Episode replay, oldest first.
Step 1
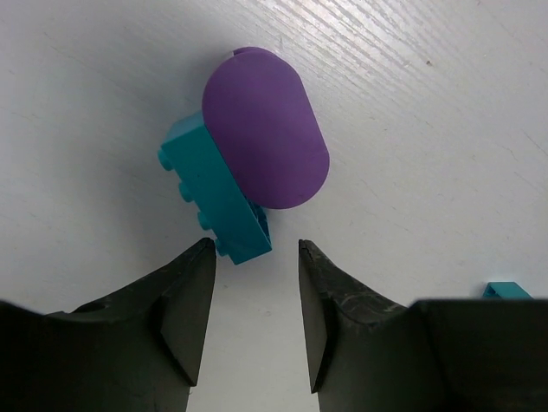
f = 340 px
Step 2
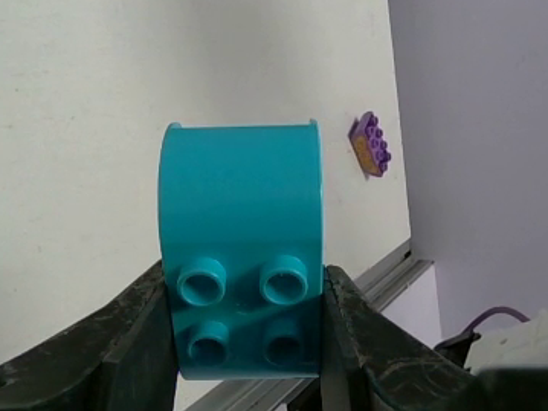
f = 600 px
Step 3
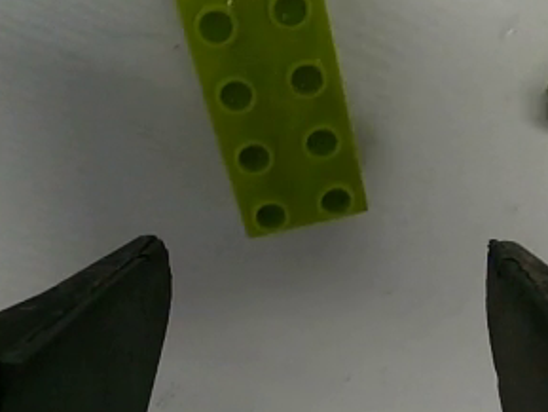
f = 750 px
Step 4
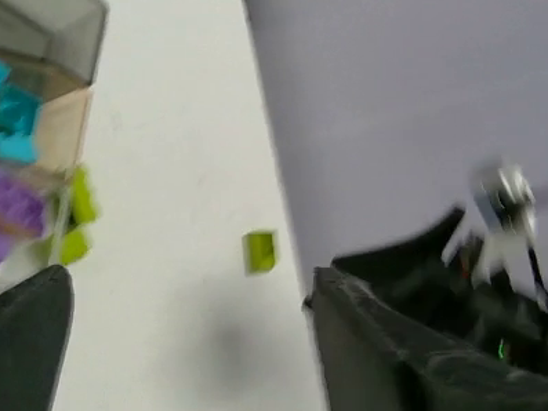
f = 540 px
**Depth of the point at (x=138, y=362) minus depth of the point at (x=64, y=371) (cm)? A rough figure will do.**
6

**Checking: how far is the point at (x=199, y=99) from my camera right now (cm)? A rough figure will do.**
62

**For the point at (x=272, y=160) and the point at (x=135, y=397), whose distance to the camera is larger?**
point at (x=272, y=160)

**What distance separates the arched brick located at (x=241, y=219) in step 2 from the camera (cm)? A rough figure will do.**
12

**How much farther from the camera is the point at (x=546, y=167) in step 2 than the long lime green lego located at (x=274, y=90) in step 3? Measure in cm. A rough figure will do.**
54

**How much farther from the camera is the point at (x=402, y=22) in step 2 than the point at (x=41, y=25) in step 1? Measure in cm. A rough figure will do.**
62

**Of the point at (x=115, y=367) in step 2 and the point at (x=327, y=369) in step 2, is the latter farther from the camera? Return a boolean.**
True

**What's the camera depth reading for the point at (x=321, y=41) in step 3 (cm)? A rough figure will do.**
16

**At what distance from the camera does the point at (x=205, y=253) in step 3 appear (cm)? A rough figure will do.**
21

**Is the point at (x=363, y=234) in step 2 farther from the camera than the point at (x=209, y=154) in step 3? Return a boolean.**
True

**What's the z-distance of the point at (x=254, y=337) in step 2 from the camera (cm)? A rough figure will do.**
13

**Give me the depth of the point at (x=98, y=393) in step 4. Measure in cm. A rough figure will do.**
43

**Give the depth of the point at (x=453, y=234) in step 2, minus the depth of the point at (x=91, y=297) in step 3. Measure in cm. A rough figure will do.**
67

